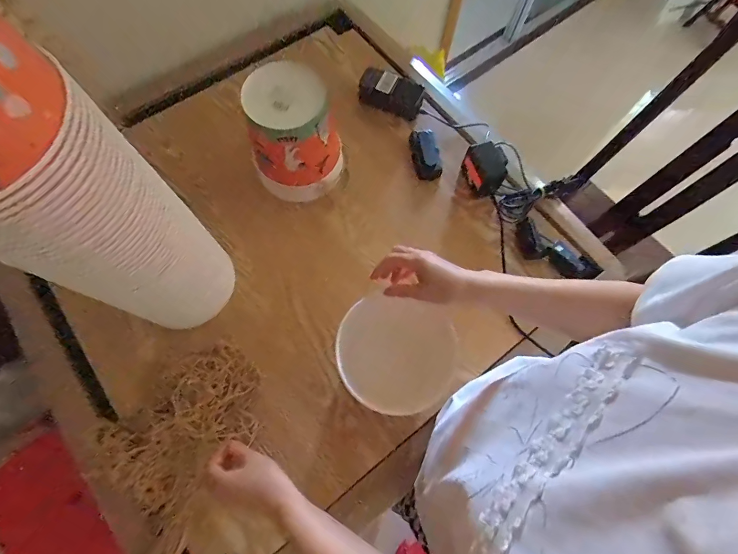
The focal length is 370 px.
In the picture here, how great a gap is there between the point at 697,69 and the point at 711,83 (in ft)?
0.47

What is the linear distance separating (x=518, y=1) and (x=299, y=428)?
2.37 m

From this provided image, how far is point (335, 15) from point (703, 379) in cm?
90.6

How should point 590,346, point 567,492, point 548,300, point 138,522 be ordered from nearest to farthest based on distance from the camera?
1. point 567,492
2. point 590,346
3. point 548,300
4. point 138,522

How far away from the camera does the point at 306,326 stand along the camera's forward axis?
0.64 m

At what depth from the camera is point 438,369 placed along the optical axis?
0.63m

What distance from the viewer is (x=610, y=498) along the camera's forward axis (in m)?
0.22

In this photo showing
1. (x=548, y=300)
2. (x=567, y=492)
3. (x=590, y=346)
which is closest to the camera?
(x=567, y=492)

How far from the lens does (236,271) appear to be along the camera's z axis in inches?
25.81

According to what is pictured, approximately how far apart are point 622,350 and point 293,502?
0.38 meters

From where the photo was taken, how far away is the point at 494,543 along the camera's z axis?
261mm

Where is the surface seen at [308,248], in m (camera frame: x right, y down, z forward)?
(-0.109, -0.051, 0.664)

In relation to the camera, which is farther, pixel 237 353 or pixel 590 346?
pixel 237 353

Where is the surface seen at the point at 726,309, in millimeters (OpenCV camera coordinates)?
(262, 24, 269)

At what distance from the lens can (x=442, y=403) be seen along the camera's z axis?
61.3cm

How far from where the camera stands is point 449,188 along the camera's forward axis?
719mm

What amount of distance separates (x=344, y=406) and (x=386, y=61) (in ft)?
2.42

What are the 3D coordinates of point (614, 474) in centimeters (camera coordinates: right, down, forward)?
(15.4, 12.4, 23.1)

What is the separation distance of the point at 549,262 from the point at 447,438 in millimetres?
377

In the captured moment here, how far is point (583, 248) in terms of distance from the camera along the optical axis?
71.1cm

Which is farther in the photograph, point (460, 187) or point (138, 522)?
point (460, 187)

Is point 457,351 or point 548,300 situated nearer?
point 548,300

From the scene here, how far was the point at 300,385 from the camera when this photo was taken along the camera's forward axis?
0.60 metres
